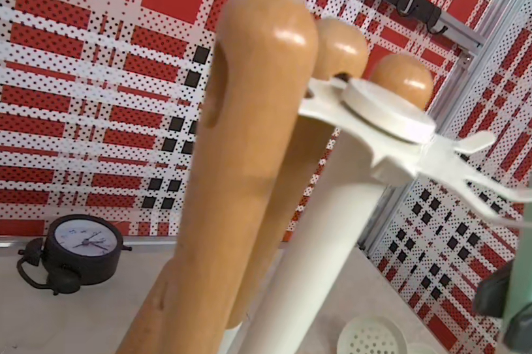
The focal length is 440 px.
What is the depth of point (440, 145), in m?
0.134
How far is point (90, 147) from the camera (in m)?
0.581
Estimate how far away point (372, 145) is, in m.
0.105
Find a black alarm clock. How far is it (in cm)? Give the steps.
Location: (78, 248)
Edge pixels: (48, 228), (95, 283)
Size in pixels = sqrt((95 - 48)**2 + (283 - 228)**2) = 72 px
True size ~ 8.4 cm
Distance from the camera = focal length * true size / size in pixels = 440 * 8.4 / 72 = 51.3 cm
